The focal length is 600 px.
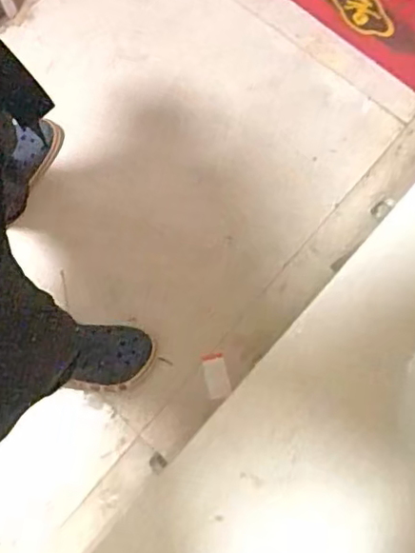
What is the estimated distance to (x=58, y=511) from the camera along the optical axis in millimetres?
1080

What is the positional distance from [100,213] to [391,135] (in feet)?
1.991

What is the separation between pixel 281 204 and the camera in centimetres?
120.3

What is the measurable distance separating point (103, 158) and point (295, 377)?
78.6 centimetres

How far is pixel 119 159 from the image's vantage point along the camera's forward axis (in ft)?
4.069

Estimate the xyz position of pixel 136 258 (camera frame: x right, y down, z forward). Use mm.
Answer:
(-140, -40, 1190)

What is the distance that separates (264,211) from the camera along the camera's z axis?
47.51 inches

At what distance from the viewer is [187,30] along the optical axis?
124.9cm

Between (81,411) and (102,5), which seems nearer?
(81,411)

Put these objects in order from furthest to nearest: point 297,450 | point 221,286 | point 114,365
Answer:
1. point 221,286
2. point 114,365
3. point 297,450

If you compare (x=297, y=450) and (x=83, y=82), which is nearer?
(x=297, y=450)

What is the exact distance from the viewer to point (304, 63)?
123.4 centimetres

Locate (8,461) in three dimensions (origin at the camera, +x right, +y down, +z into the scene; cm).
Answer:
(-34.8, 31.1, 108.9)

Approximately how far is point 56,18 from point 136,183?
41.6 centimetres

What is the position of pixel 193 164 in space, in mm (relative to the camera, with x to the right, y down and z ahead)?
(-28, -237, 1243)

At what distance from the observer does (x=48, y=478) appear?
3.558 ft

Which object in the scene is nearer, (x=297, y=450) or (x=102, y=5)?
(x=297, y=450)

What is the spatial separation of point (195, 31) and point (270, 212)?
16.96 inches

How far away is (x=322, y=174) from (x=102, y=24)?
578mm

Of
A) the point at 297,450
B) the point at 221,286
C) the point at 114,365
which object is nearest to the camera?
the point at 297,450

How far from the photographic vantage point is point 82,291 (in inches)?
45.46

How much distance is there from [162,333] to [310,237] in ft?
1.097

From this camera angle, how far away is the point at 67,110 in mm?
1234
